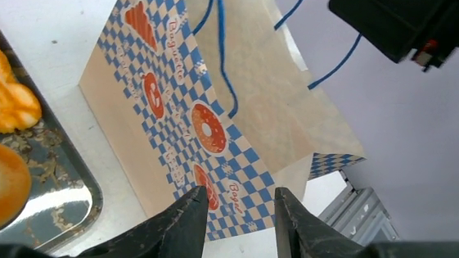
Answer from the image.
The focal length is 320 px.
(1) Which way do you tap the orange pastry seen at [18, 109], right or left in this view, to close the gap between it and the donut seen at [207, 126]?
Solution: right
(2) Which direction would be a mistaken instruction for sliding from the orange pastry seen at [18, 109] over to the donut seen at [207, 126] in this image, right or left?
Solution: left
